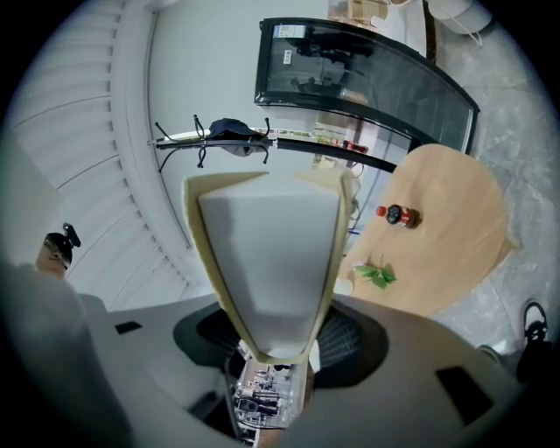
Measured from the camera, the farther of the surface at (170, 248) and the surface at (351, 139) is the surface at (170, 248).
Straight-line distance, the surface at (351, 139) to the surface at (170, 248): 283.2cm.
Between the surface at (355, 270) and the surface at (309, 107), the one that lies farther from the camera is the surface at (355, 270).
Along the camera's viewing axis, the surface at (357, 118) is 36.3cm out.
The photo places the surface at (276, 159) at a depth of 106.5cm.
